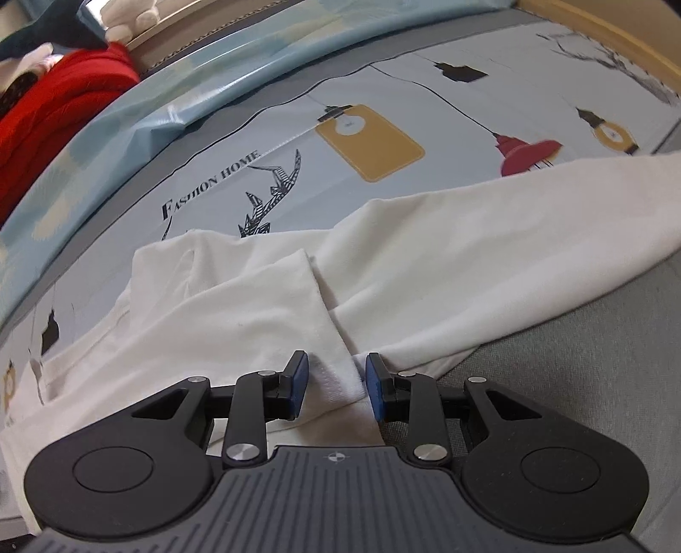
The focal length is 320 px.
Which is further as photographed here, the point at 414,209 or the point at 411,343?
the point at 414,209

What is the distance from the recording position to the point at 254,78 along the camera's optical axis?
0.386 meters

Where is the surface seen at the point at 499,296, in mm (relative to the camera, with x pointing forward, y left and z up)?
(170, -95, -6)

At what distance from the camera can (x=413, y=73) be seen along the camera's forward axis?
31.5 centimetres

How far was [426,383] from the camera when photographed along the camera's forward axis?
0.301ft

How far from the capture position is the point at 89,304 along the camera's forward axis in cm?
28.5

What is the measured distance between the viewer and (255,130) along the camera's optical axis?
13.09 inches

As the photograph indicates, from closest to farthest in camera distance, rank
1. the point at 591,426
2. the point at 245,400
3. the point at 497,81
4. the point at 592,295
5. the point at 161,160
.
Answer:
the point at 245,400 < the point at 591,426 < the point at 592,295 < the point at 497,81 < the point at 161,160

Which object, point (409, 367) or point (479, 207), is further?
point (479, 207)

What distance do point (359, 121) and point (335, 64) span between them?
0.558 feet

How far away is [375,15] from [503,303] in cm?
57.1

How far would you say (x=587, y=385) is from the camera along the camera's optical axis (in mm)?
136

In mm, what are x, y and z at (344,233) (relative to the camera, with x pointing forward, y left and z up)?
(228, -5, 37)

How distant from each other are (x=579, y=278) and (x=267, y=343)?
193 millimetres

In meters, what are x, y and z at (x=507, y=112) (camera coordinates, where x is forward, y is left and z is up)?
(0.249, -0.169, 0.171)

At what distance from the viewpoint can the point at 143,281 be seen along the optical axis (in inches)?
10.33

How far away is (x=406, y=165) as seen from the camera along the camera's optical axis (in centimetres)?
24.5

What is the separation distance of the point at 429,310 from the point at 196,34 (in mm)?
1114

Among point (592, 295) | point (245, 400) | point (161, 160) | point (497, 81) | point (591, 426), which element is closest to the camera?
point (245, 400)

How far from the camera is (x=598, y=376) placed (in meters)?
0.135

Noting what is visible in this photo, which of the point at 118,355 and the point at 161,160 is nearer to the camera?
the point at 118,355

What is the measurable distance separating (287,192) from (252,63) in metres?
0.352
